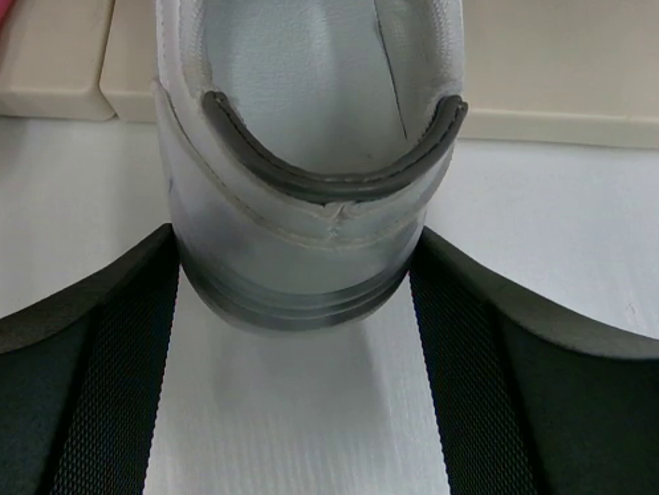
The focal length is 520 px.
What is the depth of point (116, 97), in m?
0.178
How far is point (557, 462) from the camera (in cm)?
6.9
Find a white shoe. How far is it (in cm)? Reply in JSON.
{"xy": [312, 109], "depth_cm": 17.0}
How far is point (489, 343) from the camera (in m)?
0.088
